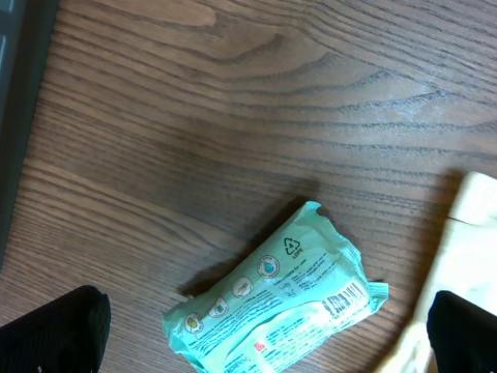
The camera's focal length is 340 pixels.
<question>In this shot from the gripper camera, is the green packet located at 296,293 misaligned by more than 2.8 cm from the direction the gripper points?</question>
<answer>yes</answer>
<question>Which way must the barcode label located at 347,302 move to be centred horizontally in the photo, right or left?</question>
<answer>left</answer>
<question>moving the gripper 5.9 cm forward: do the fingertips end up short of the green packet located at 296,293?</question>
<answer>yes</answer>
